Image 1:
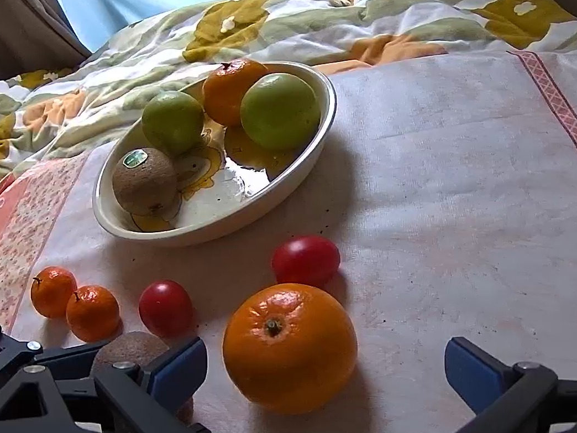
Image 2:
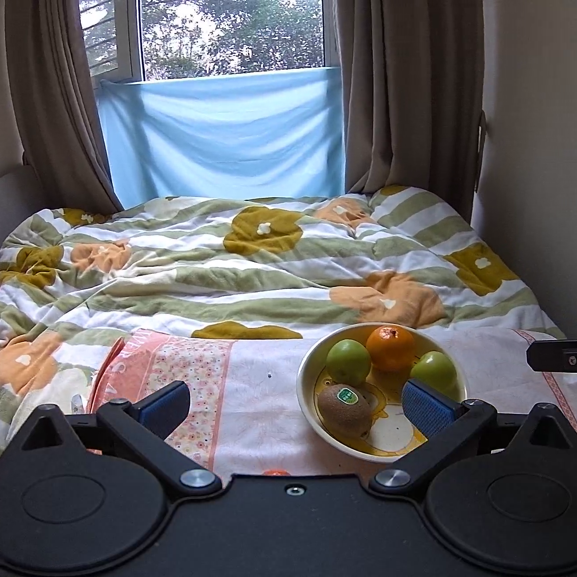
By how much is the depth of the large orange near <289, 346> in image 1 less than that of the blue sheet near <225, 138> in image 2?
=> 121.5 cm
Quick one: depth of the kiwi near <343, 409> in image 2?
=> Approx. 31.9 cm
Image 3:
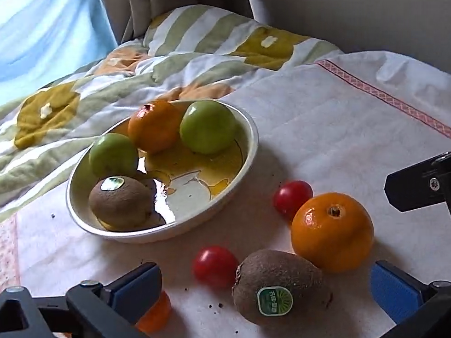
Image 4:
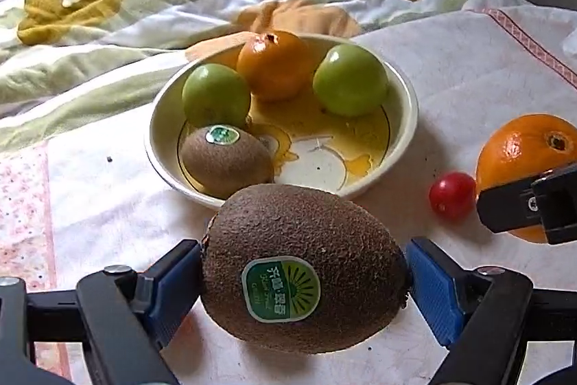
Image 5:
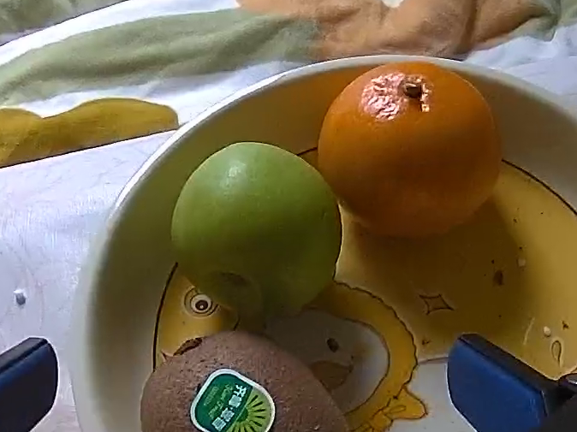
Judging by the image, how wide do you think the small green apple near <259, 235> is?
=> Approx. 5.4 cm
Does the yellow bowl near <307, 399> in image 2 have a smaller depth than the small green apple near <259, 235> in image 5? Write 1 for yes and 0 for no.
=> 0
